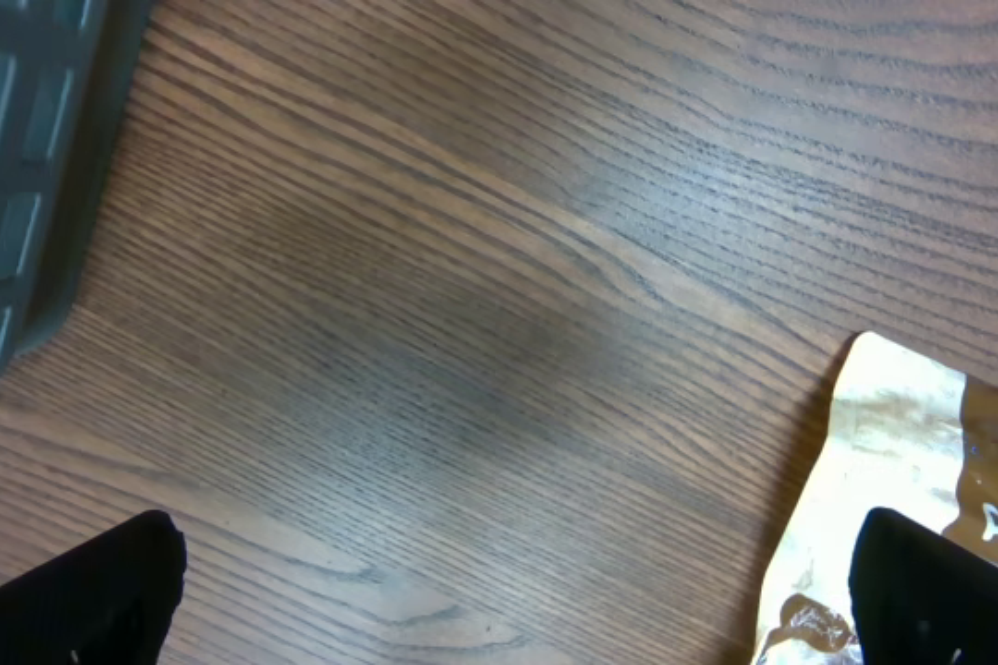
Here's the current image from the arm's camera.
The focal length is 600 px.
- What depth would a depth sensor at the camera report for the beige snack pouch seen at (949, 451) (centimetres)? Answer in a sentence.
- The distance from the camera to the beige snack pouch seen at (949, 451) comes out to 22.2 centimetres.
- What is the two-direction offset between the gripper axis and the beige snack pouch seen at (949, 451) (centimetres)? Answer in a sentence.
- Move the gripper 16.9 centimetres to the right and 6.5 centimetres down.
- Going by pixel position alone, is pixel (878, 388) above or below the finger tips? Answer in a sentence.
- Pixel (878, 388) appears above the finger tips in the photo.
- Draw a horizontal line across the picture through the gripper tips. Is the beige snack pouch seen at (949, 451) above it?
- Yes.
